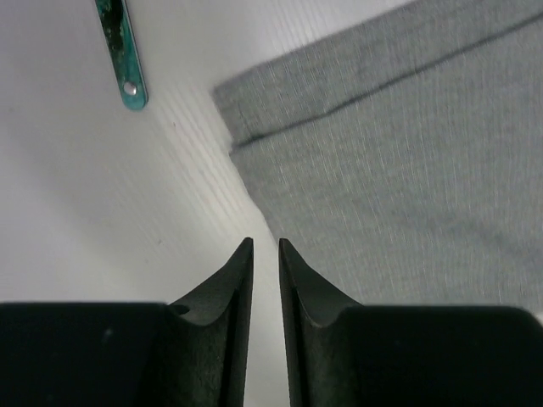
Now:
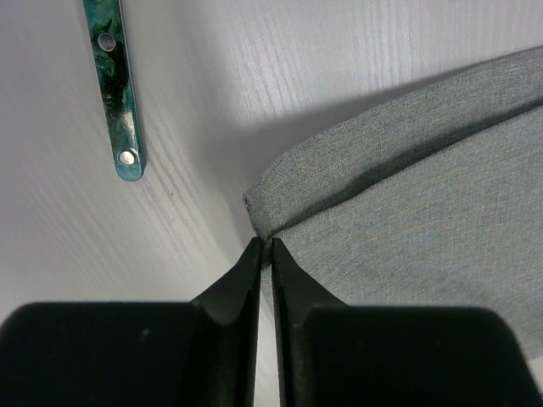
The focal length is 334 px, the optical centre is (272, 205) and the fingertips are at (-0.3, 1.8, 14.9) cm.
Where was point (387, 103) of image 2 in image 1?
[358, 24]
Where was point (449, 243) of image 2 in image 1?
[452, 180]
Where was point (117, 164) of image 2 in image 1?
[122, 95]
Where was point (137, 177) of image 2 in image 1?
[140, 106]
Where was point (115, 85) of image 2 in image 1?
[113, 19]
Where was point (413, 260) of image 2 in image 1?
[416, 199]
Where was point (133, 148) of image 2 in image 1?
[135, 79]
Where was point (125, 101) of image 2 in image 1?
[123, 33]
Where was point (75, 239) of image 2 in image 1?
[96, 169]
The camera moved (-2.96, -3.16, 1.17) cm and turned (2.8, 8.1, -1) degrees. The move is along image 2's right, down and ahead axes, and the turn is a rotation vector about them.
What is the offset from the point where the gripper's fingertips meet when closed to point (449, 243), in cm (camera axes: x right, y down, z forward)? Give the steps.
Match in image 1: (452, 180)
Lens distortion: small
With the camera's turn undone = (452, 180) rotated by (-2.8, -8.1, 1) degrees = (395, 200)
Shift in x = 395 - 449 = -54 px
Pixels from centre = 395 - 272 = 123 px
Depth = (focal length × move right - pixels from centre × move ahead) / shift = (334 × (-2.96) - 123 × 1.17) / (-54) = (-988.64 - 143.91) / (-54) = -1132.55 / (-54) = 21.0 cm
Right of the camera = (x - centre x) × depth / focal length = (449 - 272) × 21.0 / 334 = 11.1 cm
Down from the camera = (y - centre y) × depth / focal length = (243 - 205) × 21.0 / 334 = 2.4 cm
Offset = (right, down, depth) - fingertips = (11.1, 2.4, 21.0) - (-0.3, 1.8, 14.9) = (11.4, 0.6, 6.1) cm
Between the fingers? no
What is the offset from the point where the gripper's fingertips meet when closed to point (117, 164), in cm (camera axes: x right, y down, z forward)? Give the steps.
Match in image 1: (122, 95)
Lens distortion: small
With the camera's turn undone = (122, 95) rotated by (-2.8, -8.1, 1) degrees = (66, 102)
Shift in y = 102 - 164 = -62 px
Pixels from centre = 102 - 205 = -103 px
Depth = (focal length × move down - pixels from centre × move ahead) / shift = (334 × (-3.16) - (-103) × 1.17) / (-62) = (-1055.44 - (-120.51)) / (-62) = -934.93 / (-62) = 15.1 cm
Right of the camera = (x - centre x) × depth / focal length = (117 - 272) × 15.1 / 334 = -7.0 cm
Down from the camera = (y - centre y) × depth / focal length = (164 - 205) × 15.1 / 334 = -1.9 cm
Offset = (right, down, depth) - fingertips = (-7.0, -1.9, 15.1) - (-0.3, 1.8, 14.9) = (-6.7, -3.7, 0.2) cm
Between the fingers? no
